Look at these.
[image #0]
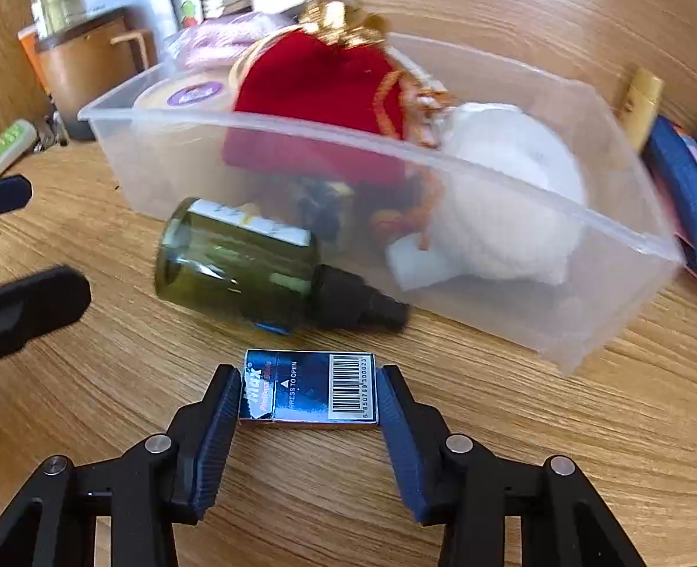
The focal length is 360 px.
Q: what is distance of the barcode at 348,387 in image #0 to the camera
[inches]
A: 4.7 inches.
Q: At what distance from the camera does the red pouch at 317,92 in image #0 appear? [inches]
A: 5.3 inches.
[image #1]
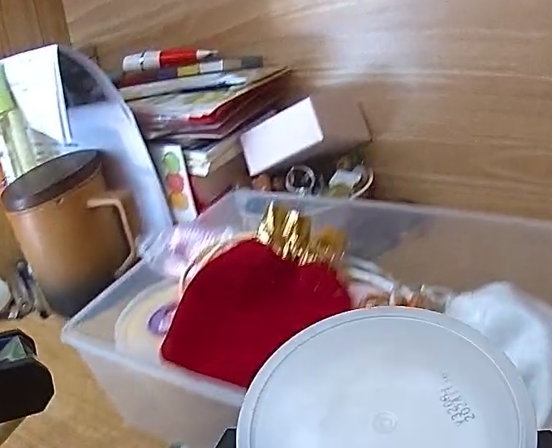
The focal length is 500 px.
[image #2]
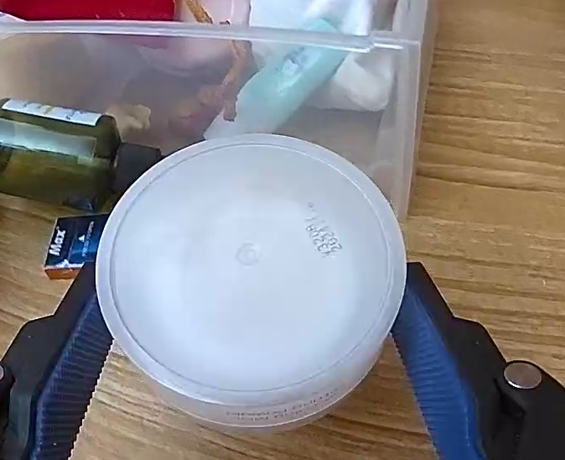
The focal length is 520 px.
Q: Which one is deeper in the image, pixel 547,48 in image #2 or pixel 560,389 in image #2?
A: Pixel 547,48 in image #2.
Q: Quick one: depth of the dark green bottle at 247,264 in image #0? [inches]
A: 4.4 inches.
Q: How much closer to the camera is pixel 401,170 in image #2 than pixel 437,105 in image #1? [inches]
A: 7.3 inches.
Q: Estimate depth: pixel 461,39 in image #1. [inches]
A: 12.9 inches.
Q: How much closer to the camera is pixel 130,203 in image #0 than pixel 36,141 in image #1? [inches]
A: 9.4 inches.
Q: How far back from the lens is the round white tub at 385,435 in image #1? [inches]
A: 3.6 inches.
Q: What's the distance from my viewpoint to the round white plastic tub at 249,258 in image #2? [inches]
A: 4.1 inches.
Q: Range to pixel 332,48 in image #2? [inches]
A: 5.6 inches.
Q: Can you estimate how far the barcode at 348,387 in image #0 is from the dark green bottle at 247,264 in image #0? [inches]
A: 2.1 inches.
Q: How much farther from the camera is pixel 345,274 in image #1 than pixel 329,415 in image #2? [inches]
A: 3.0 inches.
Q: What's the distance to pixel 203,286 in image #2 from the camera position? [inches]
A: 4.0 inches.
